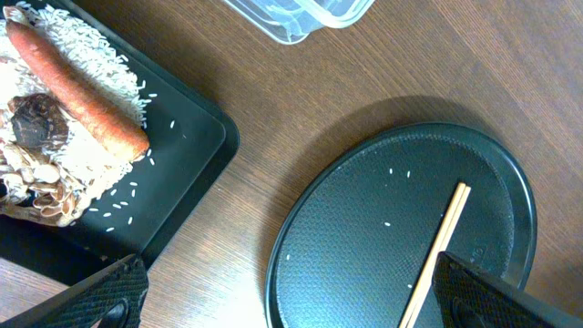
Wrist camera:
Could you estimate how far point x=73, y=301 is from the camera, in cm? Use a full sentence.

Along the camera's viewing axis, point x=73, y=301 is 6.5 centimeters out.

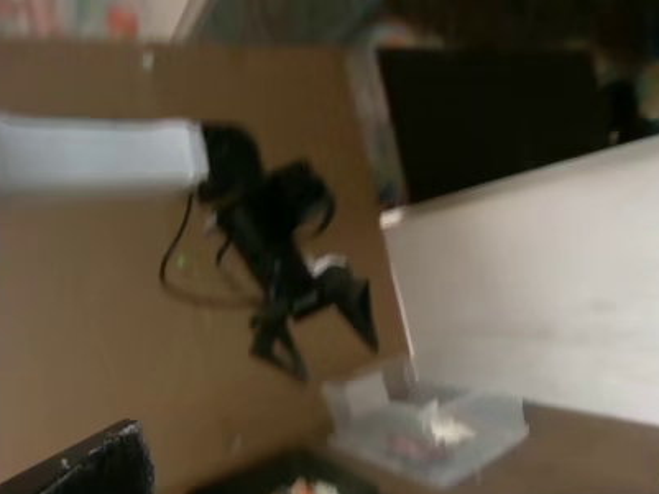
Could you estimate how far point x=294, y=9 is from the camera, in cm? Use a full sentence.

Along the camera's viewing axis, point x=294, y=9 is 148.6 centimeters out.

